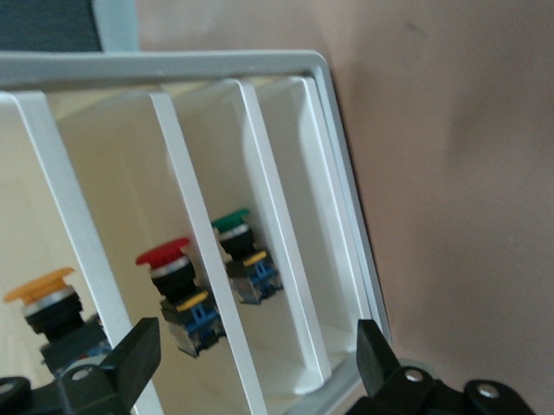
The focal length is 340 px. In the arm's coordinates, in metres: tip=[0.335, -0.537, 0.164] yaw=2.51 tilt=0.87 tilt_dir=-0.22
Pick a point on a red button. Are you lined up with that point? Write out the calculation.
Red button: pixel (173, 282)
Where the gripper would land if it went straight down: (421, 228)
Error right in the picture ≈ -0.090 m
Error up in the picture ≈ -0.011 m
Picture right, in the arm's axes = (cos(yaw), sin(yaw)) = (cos(2.51), sin(2.51)) = (-0.807, 0.590)
Picture up, in the arm's axes = (-sin(yaw), cos(yaw)) = (-0.590, -0.807)
Move = error right * picture right + error up * picture up = -0.090 * (-0.807, 0.590) + (-0.011) * (-0.590, -0.807) = (0.079, -0.044) m
Target = tip + move = (0.335, -0.537) + (0.079, -0.044) = (0.414, -0.581) m
Distance to move = sqrt(0.079^2 + (-0.044)^2) = 0.090 m
Lined up (within 0.02 m)? 0.090 >= 0.02, so no
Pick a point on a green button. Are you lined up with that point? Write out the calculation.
Green button: pixel (238, 246)
Where the gripper would land if it went straight down: (421, 228)
Error right in the picture ≈ -0.106 m
Error up in the picture ≈ -0.017 m
Picture right, in the arm's axes = (cos(yaw), sin(yaw)) = (cos(2.51), sin(2.51)) = (-0.807, 0.590)
Picture up, in the arm's axes = (-sin(yaw), cos(yaw)) = (-0.590, -0.807)
Move = error right * picture right + error up * picture up = -0.106 * (-0.807, 0.590) + (-0.017) * (-0.590, -0.807) = (0.096, -0.049) m
Target = tip + move = (0.335, -0.537) + (0.096, -0.049) = (0.431, -0.586) m
Distance to move = sqrt(0.096^2 + (-0.049)^2) = 0.108 m
Lined up (within 0.02 m)? 0.108 >= 0.02, so no
